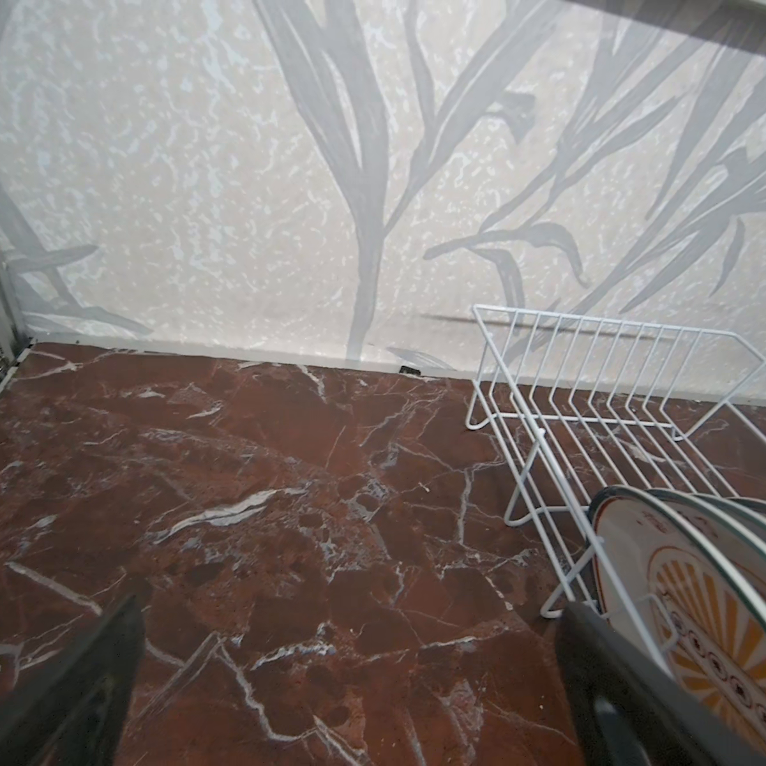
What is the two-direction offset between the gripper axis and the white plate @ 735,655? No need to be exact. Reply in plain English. Translate 18 cm to the right and 11 cm down.
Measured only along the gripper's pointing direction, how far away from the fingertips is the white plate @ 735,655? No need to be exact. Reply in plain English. 6 cm in the pointing direction.
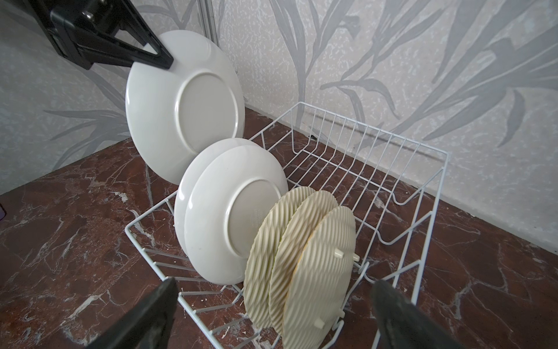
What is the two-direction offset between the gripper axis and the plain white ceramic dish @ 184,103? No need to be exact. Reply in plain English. Translate 11 cm to the left and 5 cm up.
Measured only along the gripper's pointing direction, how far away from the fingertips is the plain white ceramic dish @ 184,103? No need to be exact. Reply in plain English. 20 cm in the pointing direction.
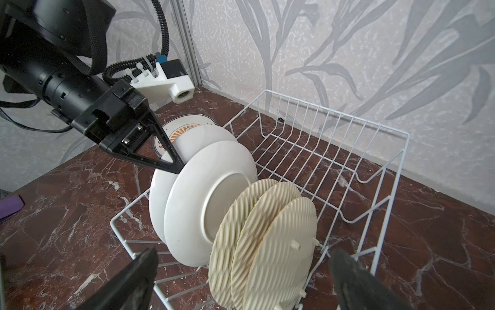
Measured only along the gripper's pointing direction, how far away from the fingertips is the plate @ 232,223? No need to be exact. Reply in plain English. 9 cm in the pointing direction.
